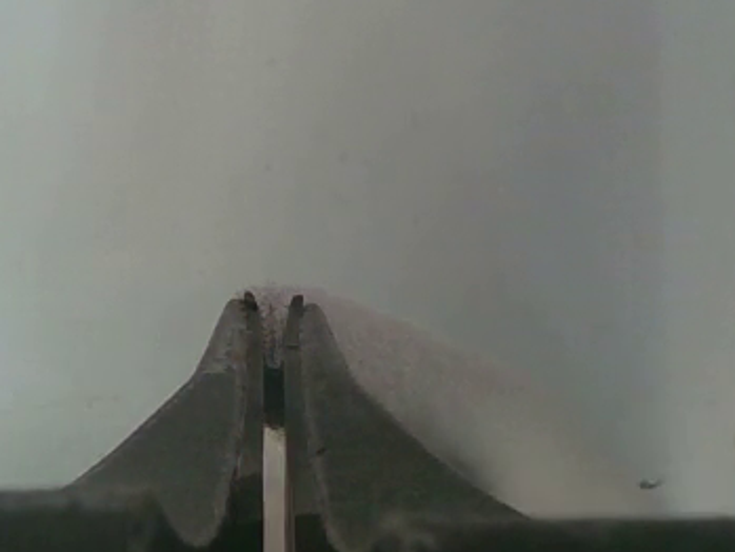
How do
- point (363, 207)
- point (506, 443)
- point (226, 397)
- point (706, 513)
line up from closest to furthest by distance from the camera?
1. point (226, 397)
2. point (706, 513)
3. point (506, 443)
4. point (363, 207)

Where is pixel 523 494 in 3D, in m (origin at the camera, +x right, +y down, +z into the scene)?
(0.082, 0.116, 0.503)

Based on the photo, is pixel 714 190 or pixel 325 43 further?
pixel 325 43

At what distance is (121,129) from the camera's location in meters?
0.653

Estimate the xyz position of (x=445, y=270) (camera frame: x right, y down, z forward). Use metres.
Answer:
(0.044, -0.004, 0.538)

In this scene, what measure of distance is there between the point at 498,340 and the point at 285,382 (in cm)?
42.1

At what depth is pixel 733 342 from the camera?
472 millimetres

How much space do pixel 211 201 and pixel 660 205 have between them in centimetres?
28.6

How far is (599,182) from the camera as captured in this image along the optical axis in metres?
0.507

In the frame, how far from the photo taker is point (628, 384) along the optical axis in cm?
49.1

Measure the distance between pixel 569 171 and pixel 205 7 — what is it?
0.949 ft

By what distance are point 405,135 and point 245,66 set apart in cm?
13.3

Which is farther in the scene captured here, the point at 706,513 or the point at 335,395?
the point at 706,513

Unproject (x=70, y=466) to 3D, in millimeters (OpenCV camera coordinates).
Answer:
(-212, 135, 638)

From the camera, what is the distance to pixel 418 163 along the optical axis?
55.2 cm

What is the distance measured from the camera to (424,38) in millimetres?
559

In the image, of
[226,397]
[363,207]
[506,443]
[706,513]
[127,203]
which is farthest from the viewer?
[127,203]

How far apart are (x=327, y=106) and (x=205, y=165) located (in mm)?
98

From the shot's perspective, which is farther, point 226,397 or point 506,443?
point 506,443

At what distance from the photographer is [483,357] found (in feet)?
1.718

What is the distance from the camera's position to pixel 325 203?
575mm

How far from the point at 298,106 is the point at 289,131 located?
0.018m

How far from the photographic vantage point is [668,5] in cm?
50.1
